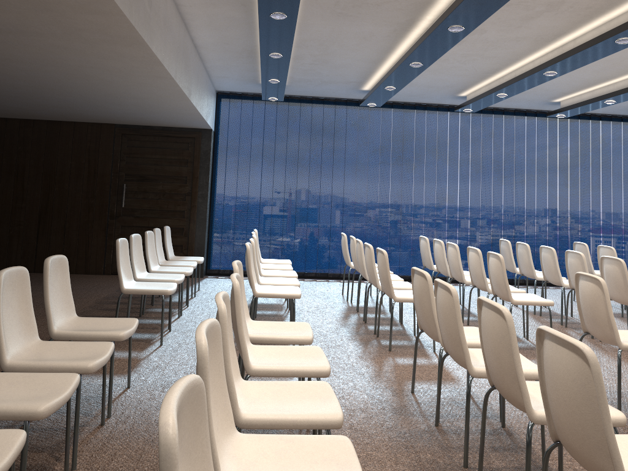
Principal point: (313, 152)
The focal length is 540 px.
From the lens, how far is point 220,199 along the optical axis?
9.16 m

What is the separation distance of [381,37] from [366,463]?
4.30 metres

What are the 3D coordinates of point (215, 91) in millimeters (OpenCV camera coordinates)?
(-1692, -1045, 9241)

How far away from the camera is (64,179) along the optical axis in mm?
8722

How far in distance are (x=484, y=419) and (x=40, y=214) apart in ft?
26.1

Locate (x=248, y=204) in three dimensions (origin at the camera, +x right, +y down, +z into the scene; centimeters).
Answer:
(-111, 89, 917)

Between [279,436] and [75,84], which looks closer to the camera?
[279,436]

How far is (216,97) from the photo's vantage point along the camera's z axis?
30.8 feet

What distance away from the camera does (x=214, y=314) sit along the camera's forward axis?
238 inches

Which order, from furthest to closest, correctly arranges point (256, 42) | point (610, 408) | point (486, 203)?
1. point (486, 203)
2. point (256, 42)
3. point (610, 408)

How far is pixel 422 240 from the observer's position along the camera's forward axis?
302 inches

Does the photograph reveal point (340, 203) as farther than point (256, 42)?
Yes

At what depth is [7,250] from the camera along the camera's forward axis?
28.1ft

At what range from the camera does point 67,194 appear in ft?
28.6

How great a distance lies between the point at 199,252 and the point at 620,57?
663 centimetres

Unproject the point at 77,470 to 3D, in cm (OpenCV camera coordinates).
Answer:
(-112, 150, 254)

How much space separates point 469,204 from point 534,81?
11.5 feet

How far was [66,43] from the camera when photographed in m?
4.19

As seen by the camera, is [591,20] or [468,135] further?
[468,135]

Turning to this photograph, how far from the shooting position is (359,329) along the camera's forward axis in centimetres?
567

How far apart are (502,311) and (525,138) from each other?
8.21 metres

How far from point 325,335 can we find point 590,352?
3880 millimetres

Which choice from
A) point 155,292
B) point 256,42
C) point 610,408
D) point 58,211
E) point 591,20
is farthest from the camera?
point 58,211
